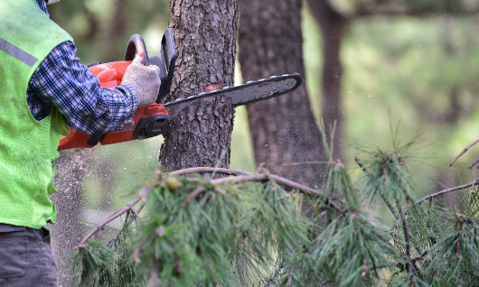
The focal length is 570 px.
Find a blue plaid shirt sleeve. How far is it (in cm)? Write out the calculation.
Location: (78, 94)
Opposite edges: (34, 72), (131, 120)
Size in pixels = √((131 − 34)² + (120 − 72)²) = 108 px
True size ≈ 29.7 cm
Distance = focal length × true size ÷ size in pixels = 570 × 29.7 ÷ 108 = 156.8 cm
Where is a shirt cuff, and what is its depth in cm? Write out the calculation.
Location: (129, 99)
Opposite edges: (125, 84), (132, 120)
Size in pixels = √((132 − 125)² + (120 − 84)²) = 37 px
True size ≈ 11.0 cm
Distance = focal length × true size ÷ size in pixels = 570 × 11.0 ÷ 37 = 169.5 cm
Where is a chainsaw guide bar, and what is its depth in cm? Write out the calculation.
Location: (243, 93)
Opposite edges: (165, 107), (301, 80)
Size in pixels = √((301 − 165)² + (107 − 80)²) = 139 px
True size ≈ 51.3 cm
Distance = focal length × true size ÷ size in pixels = 570 × 51.3 ÷ 139 = 210.4 cm
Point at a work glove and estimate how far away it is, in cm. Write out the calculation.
Location: (143, 80)
Opposite edges: (136, 55), (150, 104)
Size in pixels = √((150 − 136)² + (104 − 55)²) = 51 px
True size ≈ 15.7 cm
Distance = focal length × true size ÷ size in pixels = 570 × 15.7 ÷ 51 = 175.5 cm
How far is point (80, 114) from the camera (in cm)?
160.0
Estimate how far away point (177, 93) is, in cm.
215.5
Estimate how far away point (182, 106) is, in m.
2.073
